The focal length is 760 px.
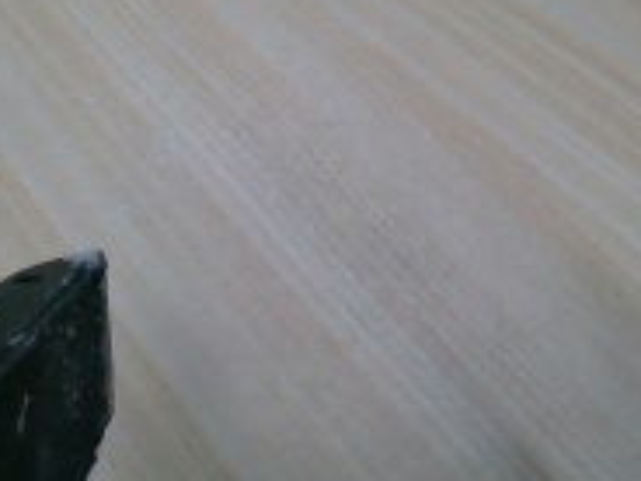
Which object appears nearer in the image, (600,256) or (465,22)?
(600,256)

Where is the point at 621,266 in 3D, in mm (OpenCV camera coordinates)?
(58, 5, 145)

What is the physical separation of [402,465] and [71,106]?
0.098 meters

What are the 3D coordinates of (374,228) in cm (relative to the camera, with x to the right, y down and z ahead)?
(1.1, -0.2, 14.7)

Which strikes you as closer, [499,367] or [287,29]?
[499,367]

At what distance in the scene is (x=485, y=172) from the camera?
0.155m

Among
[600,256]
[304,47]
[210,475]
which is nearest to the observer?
[210,475]

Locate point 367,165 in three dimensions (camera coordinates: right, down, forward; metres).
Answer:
(0.010, -0.015, 0.155)

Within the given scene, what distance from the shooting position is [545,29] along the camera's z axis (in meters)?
0.178

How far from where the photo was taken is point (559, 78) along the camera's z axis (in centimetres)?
17.0

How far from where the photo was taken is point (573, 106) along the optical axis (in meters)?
0.166

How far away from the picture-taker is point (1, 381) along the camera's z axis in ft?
0.220

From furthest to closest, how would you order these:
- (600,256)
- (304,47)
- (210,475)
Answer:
1. (304,47)
2. (600,256)
3. (210,475)

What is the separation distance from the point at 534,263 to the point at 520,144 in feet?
0.094

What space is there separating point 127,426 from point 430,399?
51 millimetres

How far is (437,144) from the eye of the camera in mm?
158

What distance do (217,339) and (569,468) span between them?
0.208 feet

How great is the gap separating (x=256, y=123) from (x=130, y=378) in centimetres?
5.9

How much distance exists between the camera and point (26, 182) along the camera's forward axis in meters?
0.148

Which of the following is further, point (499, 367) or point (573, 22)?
point (573, 22)

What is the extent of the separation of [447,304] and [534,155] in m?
0.041

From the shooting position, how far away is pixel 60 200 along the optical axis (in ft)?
0.481

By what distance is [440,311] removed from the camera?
13.9cm
